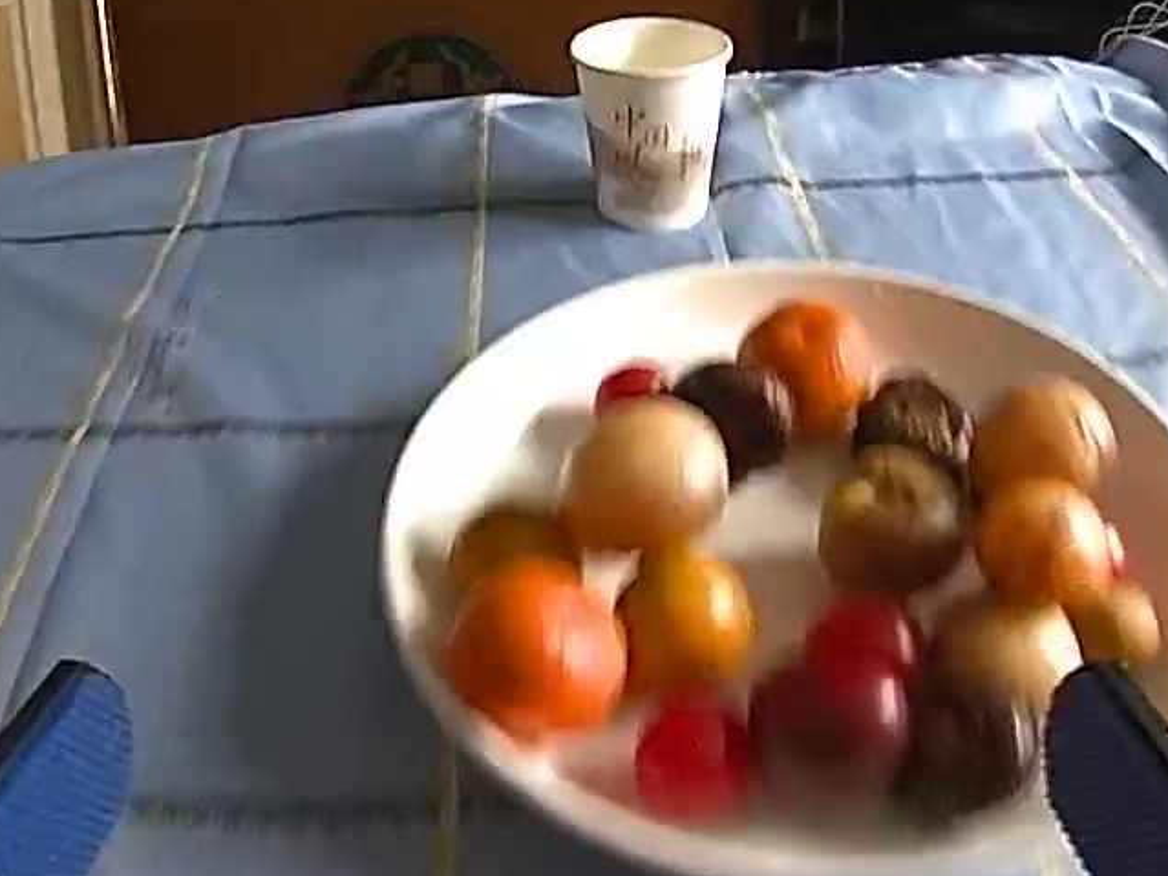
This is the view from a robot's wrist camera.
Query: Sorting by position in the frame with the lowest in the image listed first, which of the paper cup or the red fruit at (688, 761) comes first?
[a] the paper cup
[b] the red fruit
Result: b
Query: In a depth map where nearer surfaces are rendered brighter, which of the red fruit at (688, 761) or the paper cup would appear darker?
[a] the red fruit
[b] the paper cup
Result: b
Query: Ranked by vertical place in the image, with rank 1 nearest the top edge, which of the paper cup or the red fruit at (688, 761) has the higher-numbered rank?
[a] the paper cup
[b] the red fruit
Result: b
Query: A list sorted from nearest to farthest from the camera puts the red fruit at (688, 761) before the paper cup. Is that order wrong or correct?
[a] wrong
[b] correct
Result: b
